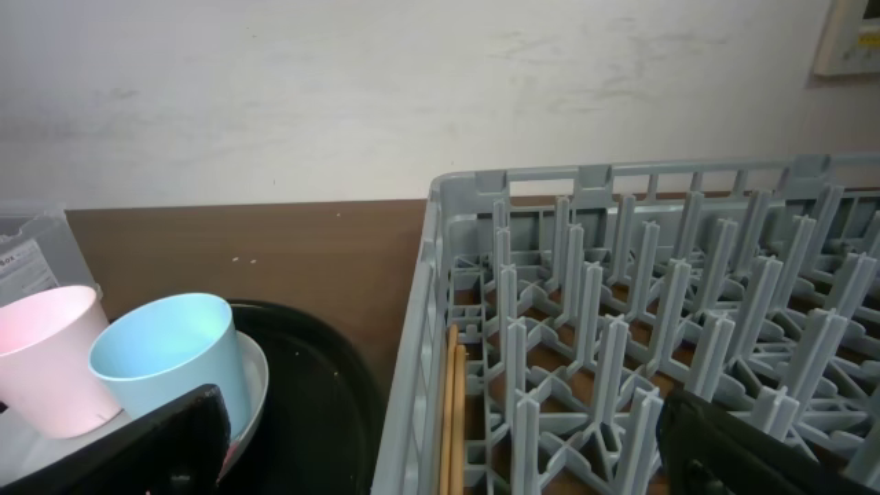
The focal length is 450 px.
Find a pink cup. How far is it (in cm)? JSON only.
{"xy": [32, 356], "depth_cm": 25.6}
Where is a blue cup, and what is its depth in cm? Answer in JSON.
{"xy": [162, 352], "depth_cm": 28.2}
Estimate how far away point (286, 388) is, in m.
0.33
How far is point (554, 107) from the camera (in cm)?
56.0
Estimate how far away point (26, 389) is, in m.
0.26
